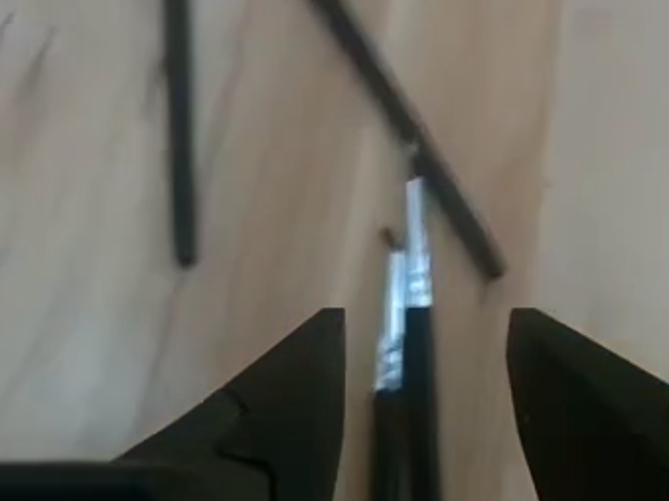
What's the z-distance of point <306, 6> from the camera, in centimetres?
The depth is 15.7 centimetres.

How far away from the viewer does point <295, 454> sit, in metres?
Estimated at 0.065 metres.

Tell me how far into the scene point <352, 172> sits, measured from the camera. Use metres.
It's 0.147 metres away.

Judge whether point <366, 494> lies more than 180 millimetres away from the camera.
nope

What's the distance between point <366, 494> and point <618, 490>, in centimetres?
They're about 7.2 centimetres apart.

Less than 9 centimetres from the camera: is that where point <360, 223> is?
nope

